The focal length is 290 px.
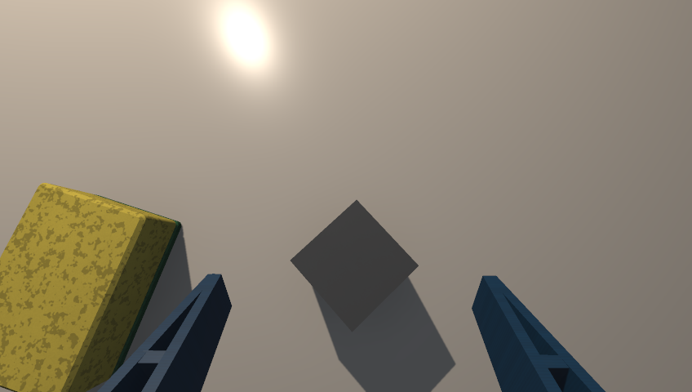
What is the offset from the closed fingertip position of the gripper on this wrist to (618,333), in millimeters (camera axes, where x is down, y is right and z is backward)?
(58, 174, -96)

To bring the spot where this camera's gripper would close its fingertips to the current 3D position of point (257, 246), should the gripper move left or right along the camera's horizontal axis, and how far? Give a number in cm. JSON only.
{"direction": "left", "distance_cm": 6.1}

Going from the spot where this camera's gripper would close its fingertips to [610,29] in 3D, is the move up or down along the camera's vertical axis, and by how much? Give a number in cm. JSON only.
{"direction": "up", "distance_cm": 16.3}

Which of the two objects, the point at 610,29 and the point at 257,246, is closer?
the point at 257,246

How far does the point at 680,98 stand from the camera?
0.222 m

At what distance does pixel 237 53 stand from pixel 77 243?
0.162 meters

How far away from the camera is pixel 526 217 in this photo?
20.3 cm

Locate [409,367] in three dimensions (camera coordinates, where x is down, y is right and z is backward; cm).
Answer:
(10.7, 3.9, -18.4)

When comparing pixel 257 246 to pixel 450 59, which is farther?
pixel 450 59

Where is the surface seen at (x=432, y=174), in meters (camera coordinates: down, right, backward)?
(-0.015, 0.061, -0.208)

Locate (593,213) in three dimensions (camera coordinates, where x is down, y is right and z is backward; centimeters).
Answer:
(1.2, 17.2, -20.4)

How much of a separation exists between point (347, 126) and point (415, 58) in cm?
7.6

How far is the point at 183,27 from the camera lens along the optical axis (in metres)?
0.228

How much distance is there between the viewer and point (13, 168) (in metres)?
0.204

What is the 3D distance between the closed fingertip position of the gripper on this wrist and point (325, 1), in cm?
23.3

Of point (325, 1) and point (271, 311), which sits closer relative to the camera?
point (271, 311)

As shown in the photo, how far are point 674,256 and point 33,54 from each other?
481 millimetres

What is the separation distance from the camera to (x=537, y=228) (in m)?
0.202

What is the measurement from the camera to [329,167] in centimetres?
20.8

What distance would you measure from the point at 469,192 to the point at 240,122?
171 millimetres

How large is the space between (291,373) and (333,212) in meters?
0.104

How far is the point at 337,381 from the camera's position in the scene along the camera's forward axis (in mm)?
182

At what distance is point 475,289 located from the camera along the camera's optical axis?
0.193m

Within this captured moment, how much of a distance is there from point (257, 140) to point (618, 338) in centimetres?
27.3

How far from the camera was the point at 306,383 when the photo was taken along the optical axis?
0.594 ft
